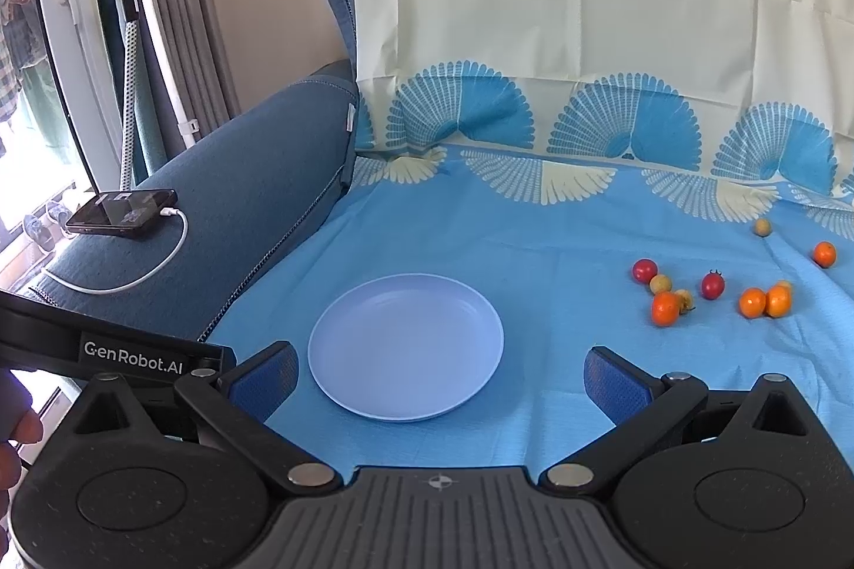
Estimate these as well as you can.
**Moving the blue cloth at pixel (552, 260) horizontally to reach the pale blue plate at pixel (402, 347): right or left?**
Left

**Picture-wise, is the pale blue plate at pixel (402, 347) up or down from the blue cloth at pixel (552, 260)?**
Down

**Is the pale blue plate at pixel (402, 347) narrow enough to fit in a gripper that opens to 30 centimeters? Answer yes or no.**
Yes

